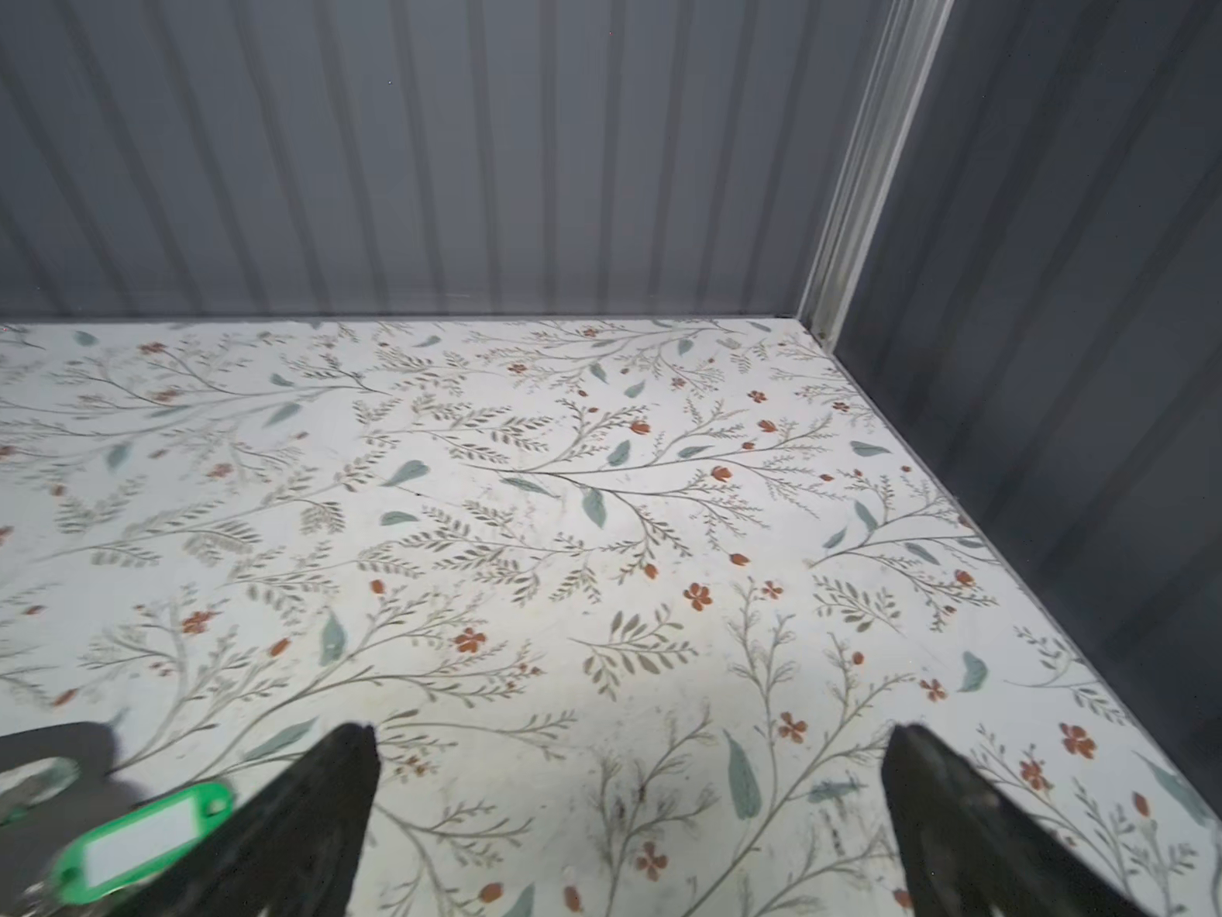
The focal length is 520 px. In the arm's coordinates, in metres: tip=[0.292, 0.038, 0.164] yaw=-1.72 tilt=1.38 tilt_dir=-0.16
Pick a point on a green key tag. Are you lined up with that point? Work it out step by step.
Green key tag: pixel (129, 847)
Going straight down, the gripper lands: below the picture
Error right in the picture ≈ -0.181 m
Error up in the picture ≈ 0.028 m
Picture right, in the arm's axes = (cos(yaw), sin(yaw)) = (cos(-1.72), sin(-1.72)) = (-0.149, -0.989)
Picture up, in the arm's axes = (-sin(yaw), cos(yaw)) = (0.989, -0.149)
Move = error right · picture right + error up · picture up = -0.181 · (-0.149, -0.989) + 0.028 · (0.989, -0.149) = (0.055, 0.175) m
New position = tip + move = (0.292, 0.038) + (0.055, 0.175) = (0.347, 0.213) m
Distance to move = √(0.055² + 0.175²) = 0.183 m
Lined up (within 0.02 m)? 0.183 ≥ 0.02, so no
